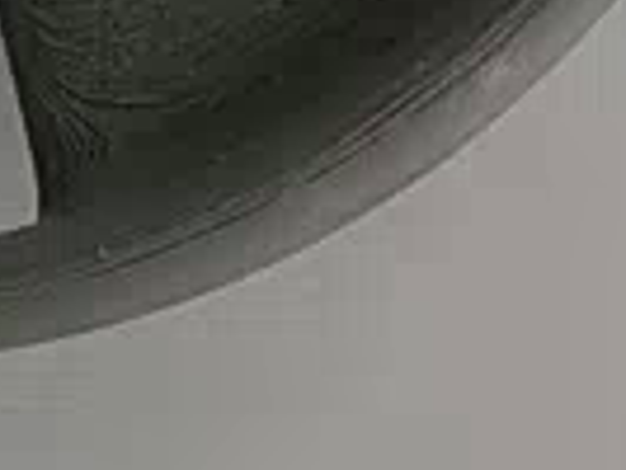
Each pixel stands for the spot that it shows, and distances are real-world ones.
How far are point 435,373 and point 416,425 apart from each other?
0.01 meters

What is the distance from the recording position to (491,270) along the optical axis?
233mm

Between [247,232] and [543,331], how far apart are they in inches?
5.05

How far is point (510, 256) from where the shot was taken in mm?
233

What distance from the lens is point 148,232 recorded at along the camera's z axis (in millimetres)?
121

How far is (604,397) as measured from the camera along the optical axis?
23.2 centimetres

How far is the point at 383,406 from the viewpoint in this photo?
234 mm

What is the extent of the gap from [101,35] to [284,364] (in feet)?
0.36

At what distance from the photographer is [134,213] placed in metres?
0.12

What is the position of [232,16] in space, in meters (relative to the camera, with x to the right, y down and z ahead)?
(-0.011, -0.030, 0.143)

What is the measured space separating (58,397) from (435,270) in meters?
0.09

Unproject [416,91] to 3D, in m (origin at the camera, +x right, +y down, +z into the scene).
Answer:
(0.012, -0.017, 0.121)

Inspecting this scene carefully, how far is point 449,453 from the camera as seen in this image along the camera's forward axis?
0.23 meters

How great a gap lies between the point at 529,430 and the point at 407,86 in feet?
0.44

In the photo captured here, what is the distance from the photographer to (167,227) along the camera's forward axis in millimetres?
121

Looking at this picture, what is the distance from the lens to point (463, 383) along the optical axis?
23.4 centimetres

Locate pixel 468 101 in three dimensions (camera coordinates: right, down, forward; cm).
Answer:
(1.8, -1.6, 12.2)

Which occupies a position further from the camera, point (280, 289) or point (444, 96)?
point (280, 289)

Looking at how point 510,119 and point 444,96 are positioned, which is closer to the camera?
point 444,96

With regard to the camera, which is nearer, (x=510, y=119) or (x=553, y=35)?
(x=553, y=35)

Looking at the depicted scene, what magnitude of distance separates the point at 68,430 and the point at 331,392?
0.205 feet
